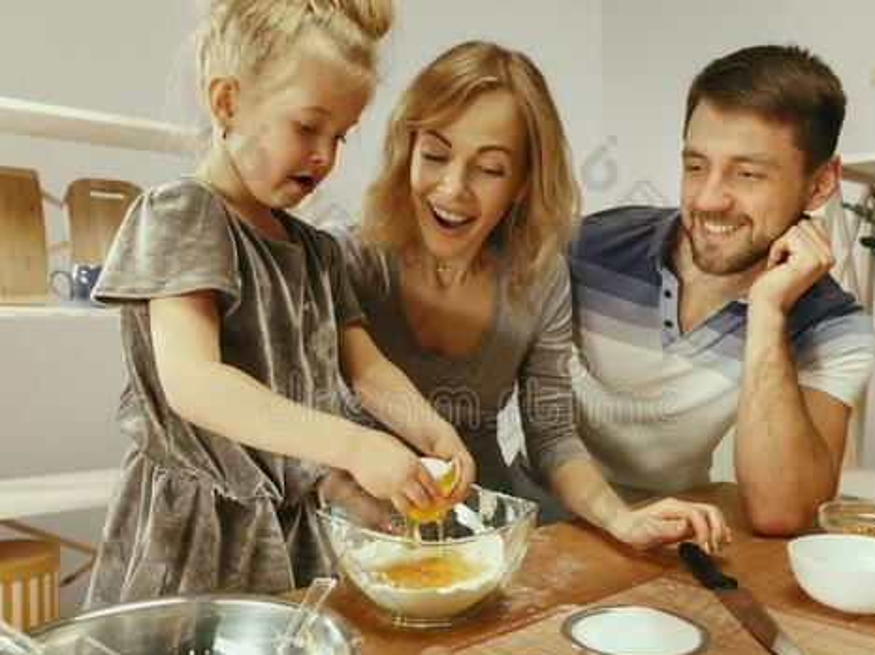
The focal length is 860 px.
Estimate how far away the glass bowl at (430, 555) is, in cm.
87.9
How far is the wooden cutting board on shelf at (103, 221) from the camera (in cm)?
218.0
